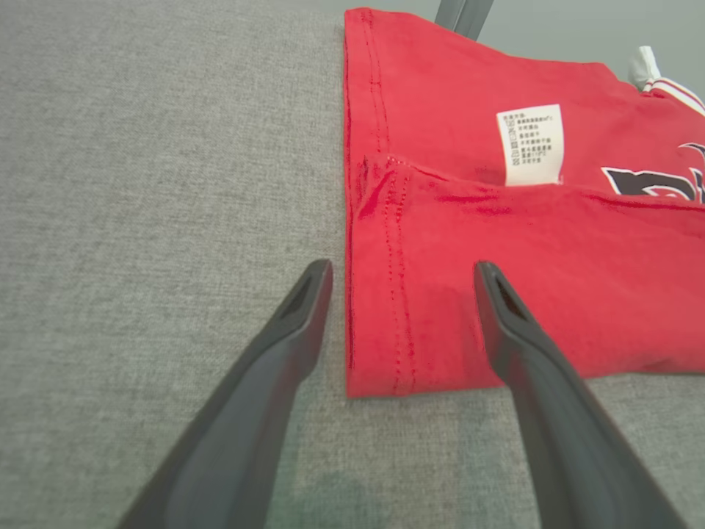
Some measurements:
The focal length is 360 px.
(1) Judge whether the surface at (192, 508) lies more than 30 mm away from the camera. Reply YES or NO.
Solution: YES
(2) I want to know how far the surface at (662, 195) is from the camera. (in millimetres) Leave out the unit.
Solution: 160
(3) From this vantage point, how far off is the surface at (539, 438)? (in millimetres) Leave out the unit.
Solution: 63
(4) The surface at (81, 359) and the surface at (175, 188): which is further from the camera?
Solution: surface at (175, 188)
